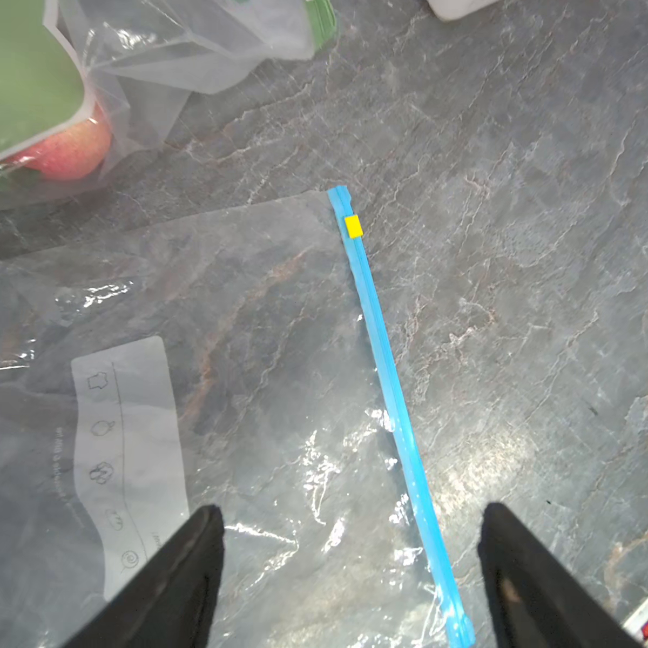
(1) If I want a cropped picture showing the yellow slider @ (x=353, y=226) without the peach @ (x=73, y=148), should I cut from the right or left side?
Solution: left
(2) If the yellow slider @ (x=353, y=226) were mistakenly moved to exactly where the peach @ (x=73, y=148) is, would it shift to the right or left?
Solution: left
